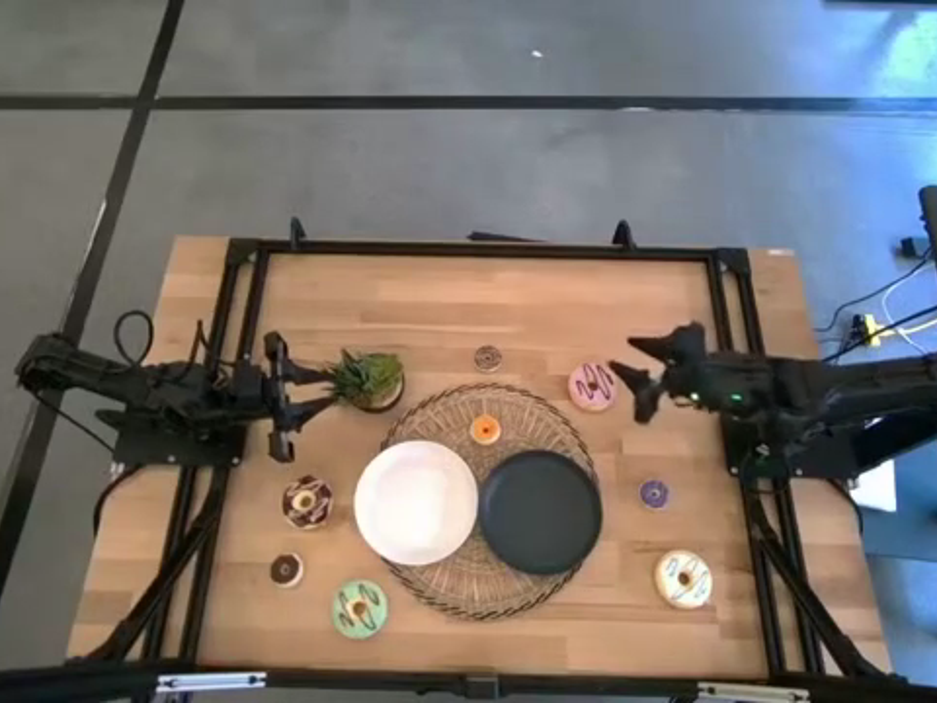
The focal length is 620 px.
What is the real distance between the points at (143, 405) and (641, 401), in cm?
68.2
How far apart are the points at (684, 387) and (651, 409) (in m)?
0.059
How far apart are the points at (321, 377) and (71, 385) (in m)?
0.416
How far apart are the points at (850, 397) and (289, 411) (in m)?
0.734
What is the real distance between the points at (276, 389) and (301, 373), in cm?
4.0
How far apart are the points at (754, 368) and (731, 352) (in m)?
0.034
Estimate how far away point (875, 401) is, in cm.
85.4
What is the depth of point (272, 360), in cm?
89.2
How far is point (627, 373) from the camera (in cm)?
90.2
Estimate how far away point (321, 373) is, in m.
0.879
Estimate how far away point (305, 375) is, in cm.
87.4
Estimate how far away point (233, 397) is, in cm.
85.1
